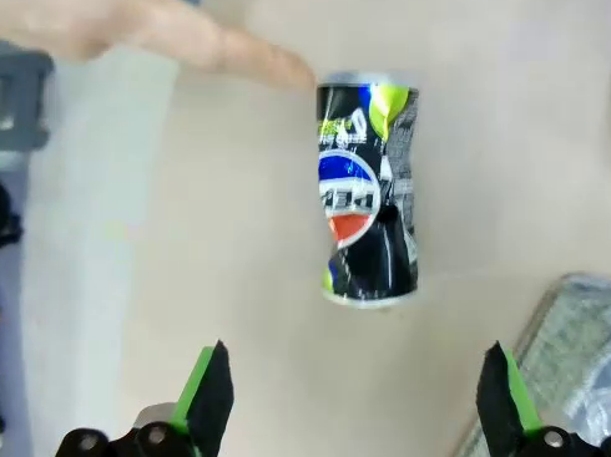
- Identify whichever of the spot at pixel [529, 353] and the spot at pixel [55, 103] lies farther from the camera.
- The spot at pixel [55, 103]
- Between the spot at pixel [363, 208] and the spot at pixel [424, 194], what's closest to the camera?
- The spot at pixel [363, 208]
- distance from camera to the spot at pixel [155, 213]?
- 292 millimeters
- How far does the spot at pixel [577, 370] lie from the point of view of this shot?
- 169 millimeters
